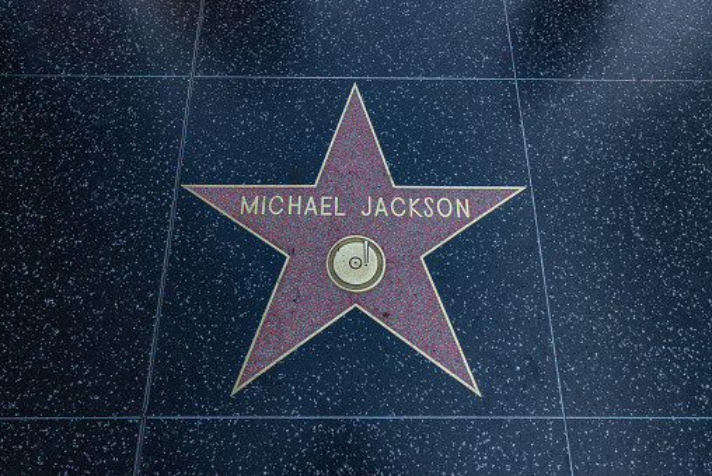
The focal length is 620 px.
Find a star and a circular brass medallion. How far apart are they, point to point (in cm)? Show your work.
Star: at (352, 244), depth ≈ 141.2 cm
Circular brass medallion: at (356, 263), depth ≈ 139.8 cm
Difference in the image plane ≈ 4.5 cm
Depth difference = 141.2 − 139.8 = 1.4 cm
Total distance = √(difference in the image plane² + depth difference²) = √(4.5² + 1.4²) = 4.7 cm
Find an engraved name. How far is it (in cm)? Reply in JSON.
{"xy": [369, 206], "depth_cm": 144.3}
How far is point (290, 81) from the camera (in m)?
1.559
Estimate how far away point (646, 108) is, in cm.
154.9
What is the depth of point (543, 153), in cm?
150.1
